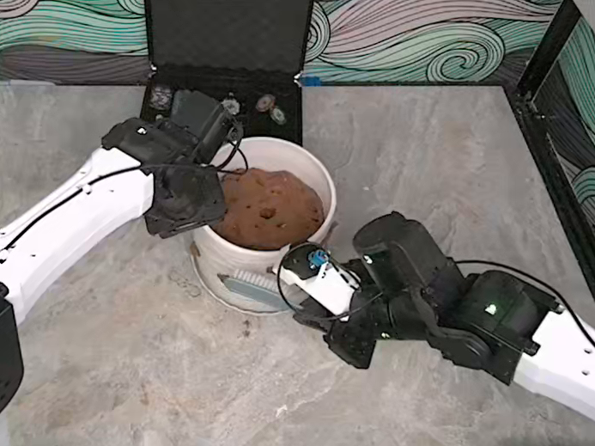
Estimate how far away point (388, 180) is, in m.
1.089
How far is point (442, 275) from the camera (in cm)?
57.2
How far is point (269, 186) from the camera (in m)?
0.944
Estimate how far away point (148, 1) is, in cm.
110.4
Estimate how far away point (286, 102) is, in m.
1.184
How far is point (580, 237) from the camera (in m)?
1.056
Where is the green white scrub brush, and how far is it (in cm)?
(253, 281), 75.0 cm
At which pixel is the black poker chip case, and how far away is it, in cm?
(245, 45), 115.2 cm
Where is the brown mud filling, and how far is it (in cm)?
(271, 210), 92.0 cm
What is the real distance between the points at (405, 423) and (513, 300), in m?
0.384
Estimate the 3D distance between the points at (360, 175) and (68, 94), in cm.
59.1
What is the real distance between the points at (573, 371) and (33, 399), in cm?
66.3
